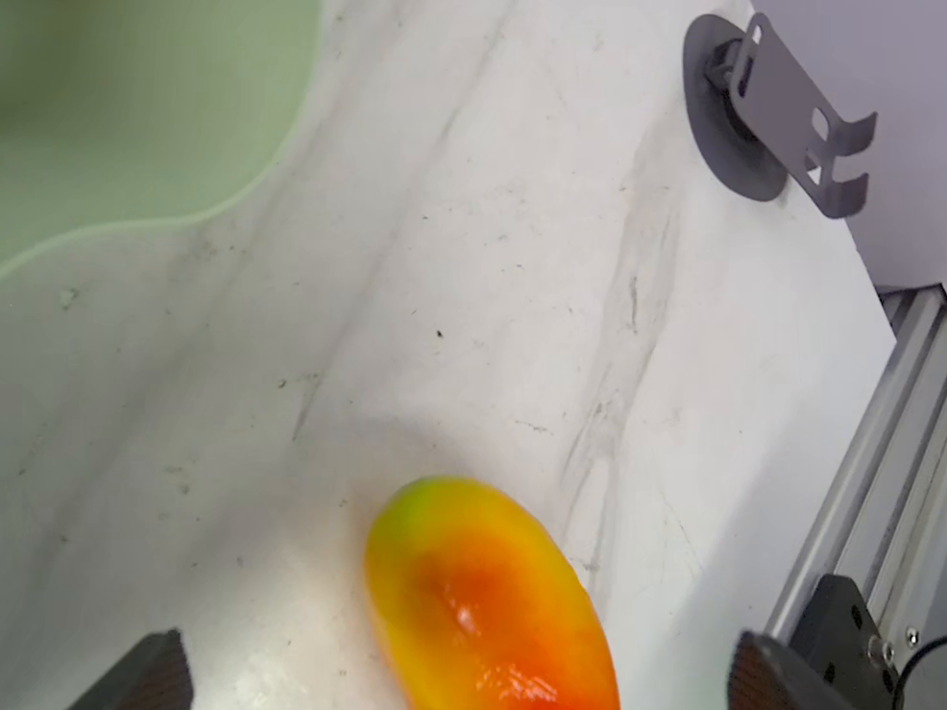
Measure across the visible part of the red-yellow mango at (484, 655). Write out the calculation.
Physical size ≈ 4.7 cm
Edge pixels: (403, 694), (592, 605)
Size in pixels = √((592 - 403)² + (694 - 605)²) = 209 px
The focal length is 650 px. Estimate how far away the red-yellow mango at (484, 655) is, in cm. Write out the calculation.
Distance = focal length · physical size / size in pixels = 650 · 4.7 / 209 = 14.6 cm
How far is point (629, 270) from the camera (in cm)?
24.2
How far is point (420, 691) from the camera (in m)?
0.139
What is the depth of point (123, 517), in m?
0.137
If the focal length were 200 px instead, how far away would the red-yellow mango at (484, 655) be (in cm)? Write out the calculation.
Distance = focal length · physical size / size in pixels = 200 · 4.7 / 209 = 4.5 cm
